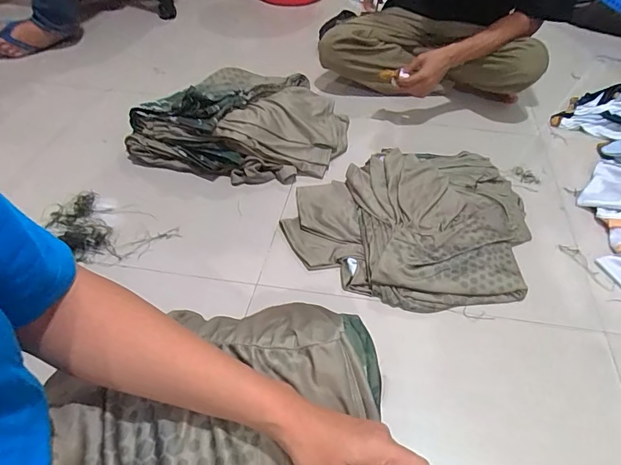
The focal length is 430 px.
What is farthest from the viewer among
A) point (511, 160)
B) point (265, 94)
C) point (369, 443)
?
point (511, 160)

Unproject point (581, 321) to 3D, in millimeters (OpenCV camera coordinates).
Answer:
(458, 150, 687)

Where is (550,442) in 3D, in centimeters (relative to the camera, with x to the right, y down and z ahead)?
(33.2, 29.1, 56.7)

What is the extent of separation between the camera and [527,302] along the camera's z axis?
0.715 m

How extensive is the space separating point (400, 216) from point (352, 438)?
19.33 inches

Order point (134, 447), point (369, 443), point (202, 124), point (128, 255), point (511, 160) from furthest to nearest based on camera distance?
point (511, 160)
point (202, 124)
point (128, 255)
point (134, 447)
point (369, 443)

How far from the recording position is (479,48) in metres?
1.028

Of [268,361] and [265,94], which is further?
[265,94]

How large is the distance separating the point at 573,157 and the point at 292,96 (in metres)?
0.743

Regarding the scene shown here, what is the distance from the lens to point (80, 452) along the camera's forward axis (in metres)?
0.386

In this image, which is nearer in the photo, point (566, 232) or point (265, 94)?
point (566, 232)

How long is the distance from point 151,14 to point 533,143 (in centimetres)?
133.6

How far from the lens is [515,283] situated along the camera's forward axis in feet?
2.346

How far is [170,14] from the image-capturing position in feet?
5.008

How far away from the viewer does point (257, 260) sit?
0.804m

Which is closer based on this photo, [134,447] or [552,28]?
[134,447]

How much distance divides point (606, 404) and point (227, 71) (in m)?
1.077

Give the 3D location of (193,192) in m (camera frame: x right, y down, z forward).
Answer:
(-0.252, -0.088, 0.948)

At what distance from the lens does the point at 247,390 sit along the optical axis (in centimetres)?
40.1

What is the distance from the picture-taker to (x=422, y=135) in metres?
1.118

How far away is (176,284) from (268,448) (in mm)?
418

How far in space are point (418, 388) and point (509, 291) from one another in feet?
0.788

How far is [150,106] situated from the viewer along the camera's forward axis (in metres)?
0.971
